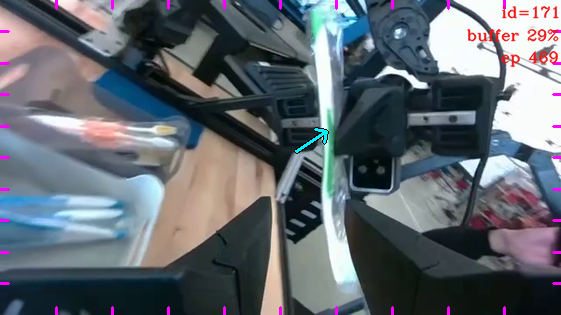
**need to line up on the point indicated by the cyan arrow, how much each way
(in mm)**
right by 18 millimeters, up by 9 millimeters

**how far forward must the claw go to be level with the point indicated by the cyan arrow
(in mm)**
85 millimeters

